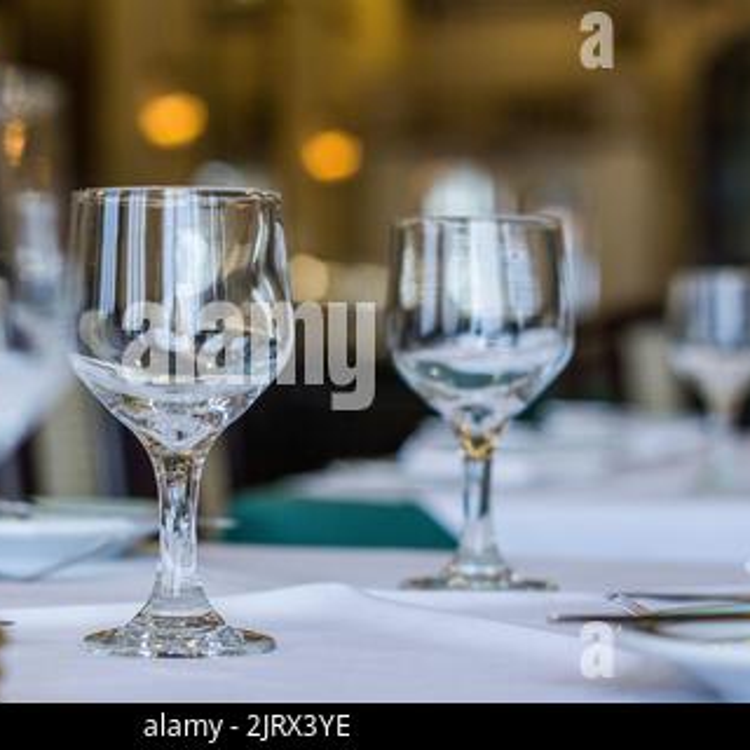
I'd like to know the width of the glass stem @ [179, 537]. 1.2 cm
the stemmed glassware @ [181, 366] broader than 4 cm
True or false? true
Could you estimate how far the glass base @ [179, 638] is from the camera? 96.4 cm
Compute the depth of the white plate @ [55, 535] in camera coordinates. 116.5 cm
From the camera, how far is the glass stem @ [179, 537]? 98.6 cm
